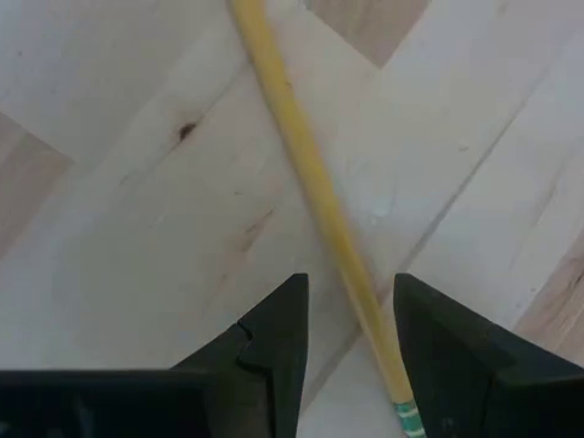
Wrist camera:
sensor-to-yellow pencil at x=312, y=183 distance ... 117 mm.
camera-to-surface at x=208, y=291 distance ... 116 mm.
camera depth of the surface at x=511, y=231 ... 126 mm.
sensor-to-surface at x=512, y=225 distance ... 125 mm.
